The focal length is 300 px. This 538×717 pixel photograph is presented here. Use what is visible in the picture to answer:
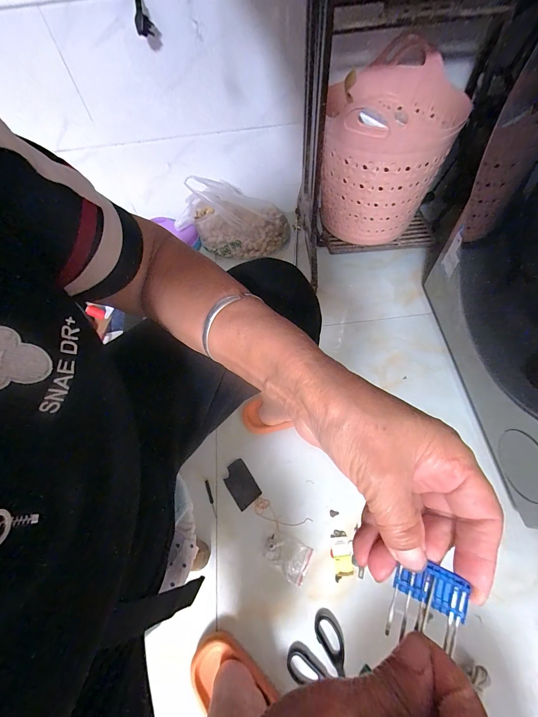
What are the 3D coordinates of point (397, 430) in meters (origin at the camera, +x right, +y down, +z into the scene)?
(0.064, 0.036, 0.147)

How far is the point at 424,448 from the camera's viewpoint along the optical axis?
148 mm

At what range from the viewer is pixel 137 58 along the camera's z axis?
2.451 ft

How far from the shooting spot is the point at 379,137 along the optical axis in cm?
58.9

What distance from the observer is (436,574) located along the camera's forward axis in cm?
14.8

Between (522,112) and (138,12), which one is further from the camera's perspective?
(138,12)

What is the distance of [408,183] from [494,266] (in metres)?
0.302

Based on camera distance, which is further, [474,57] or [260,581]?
[474,57]

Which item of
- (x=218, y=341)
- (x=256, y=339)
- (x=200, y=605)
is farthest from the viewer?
(x=200, y=605)

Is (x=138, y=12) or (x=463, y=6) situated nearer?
(x=463, y=6)

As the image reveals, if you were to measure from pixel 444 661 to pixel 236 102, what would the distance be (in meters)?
1.094

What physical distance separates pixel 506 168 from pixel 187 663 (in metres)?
1.037

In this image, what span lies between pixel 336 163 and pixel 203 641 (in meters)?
0.980

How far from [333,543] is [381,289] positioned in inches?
25.90

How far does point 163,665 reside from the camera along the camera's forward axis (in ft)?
1.478

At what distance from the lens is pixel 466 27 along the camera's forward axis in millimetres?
571

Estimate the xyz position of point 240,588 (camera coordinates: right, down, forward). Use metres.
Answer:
(-0.050, 0.404, 0.521)

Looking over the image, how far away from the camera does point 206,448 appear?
637mm

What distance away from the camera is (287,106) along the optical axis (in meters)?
0.812

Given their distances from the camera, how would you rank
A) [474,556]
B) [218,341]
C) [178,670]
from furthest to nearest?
[178,670] → [218,341] → [474,556]

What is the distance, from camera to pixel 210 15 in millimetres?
675

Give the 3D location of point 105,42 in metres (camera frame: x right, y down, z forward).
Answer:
(-0.397, -0.764, 0.717)

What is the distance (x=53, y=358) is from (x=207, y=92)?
966mm
